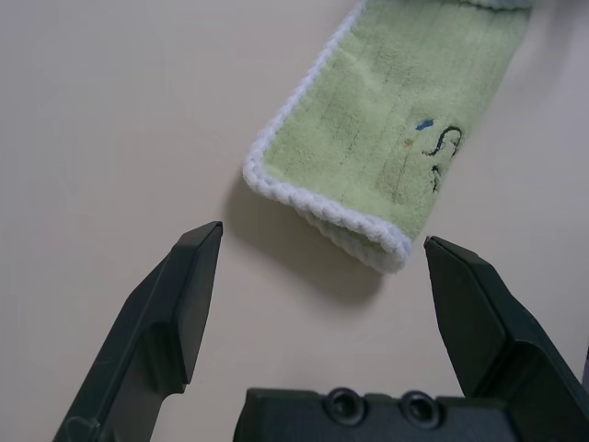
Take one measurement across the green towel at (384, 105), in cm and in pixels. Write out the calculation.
Actual size ~ 9.7 cm
Endpoints: (312, 67), (462, 146)
Size in pixels = sqrt((462 - 312)**2 + (146 - 67)**2) = 170 px
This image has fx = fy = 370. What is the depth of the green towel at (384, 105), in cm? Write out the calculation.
Distance from the camera = focal length * actual size / size in pixels = 370 * 9.7 / 170 = 21.1 cm
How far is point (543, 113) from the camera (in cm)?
22.8
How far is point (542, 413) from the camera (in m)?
0.074
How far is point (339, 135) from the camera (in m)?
0.201
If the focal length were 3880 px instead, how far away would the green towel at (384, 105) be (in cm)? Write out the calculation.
Distance from the camera = focal length * actual size / size in pixels = 3880 * 9.7 / 170 = 221.4 cm
